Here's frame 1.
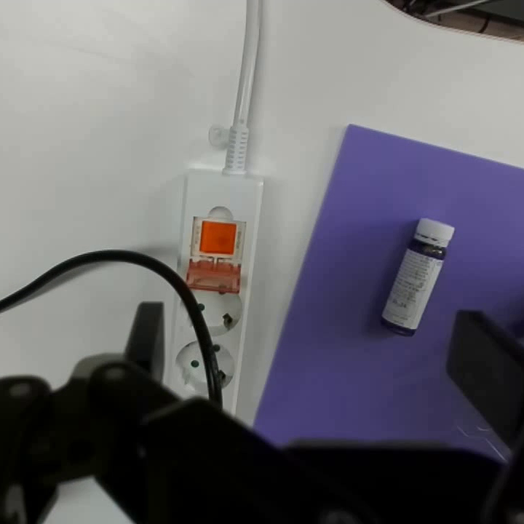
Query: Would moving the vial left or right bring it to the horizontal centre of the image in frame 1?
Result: left
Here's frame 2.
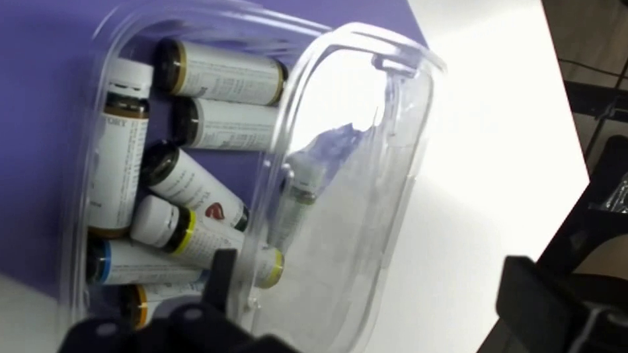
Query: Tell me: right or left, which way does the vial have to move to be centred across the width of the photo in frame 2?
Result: right
